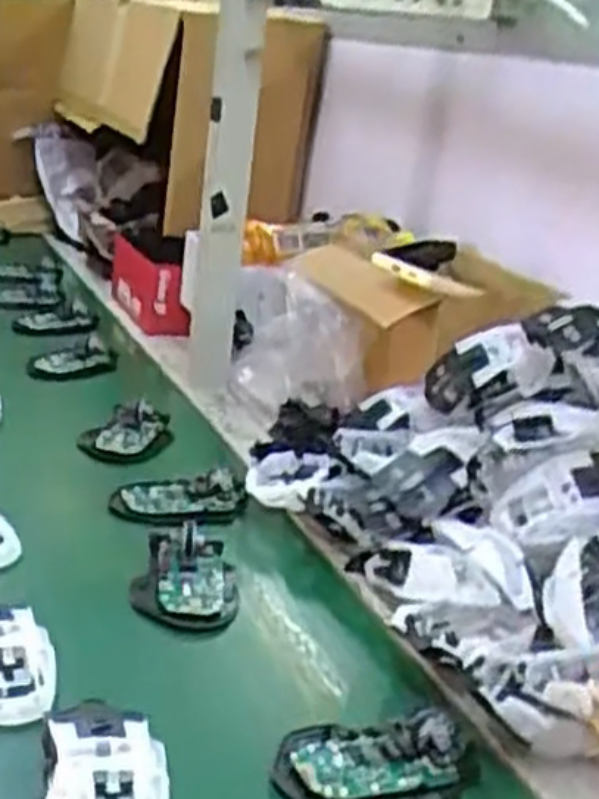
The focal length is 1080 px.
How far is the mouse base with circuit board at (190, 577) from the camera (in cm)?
77.1
